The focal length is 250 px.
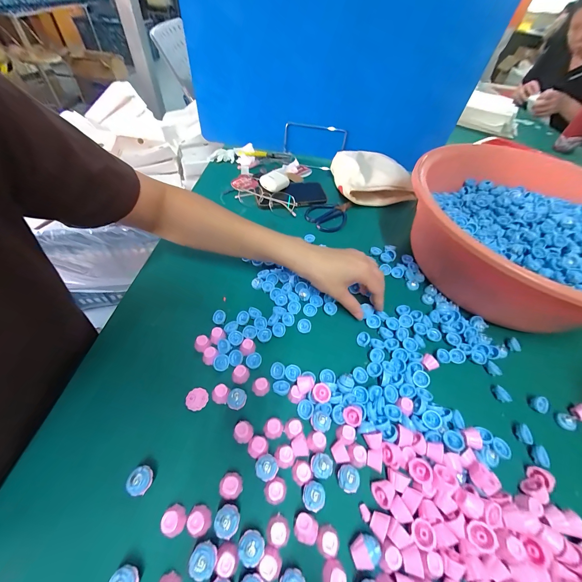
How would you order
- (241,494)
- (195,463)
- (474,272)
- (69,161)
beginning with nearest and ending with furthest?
(69,161), (241,494), (195,463), (474,272)

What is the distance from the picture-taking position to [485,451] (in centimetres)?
27.1

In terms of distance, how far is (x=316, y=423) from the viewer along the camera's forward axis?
26.6 cm

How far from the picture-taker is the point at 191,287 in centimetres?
39.0

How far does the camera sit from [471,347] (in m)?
0.35

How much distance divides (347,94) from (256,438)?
801 millimetres

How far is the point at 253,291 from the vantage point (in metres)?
0.40

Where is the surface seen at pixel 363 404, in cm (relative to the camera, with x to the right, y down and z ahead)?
(8.2, 12.9, 28.8)

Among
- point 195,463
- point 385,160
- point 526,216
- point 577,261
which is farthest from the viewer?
point 385,160

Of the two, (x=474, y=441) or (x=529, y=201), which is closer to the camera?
(x=474, y=441)

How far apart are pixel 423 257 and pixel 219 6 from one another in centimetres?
61.0

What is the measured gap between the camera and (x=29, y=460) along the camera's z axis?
10.51 inches

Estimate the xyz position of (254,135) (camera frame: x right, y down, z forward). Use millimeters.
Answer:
(-96, -403, 656)

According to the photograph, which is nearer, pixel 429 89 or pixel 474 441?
pixel 474 441

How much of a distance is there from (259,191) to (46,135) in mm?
363

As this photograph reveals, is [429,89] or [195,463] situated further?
[429,89]

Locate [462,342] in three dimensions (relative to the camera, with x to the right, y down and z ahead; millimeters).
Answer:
(242, 73, 357)

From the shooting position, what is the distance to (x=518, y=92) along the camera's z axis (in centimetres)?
118.3

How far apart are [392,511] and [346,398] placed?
4.02 inches

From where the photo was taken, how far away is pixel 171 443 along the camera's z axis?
11.42 inches

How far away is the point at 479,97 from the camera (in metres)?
1.01

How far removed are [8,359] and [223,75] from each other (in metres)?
0.66

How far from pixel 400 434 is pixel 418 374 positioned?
82 mm
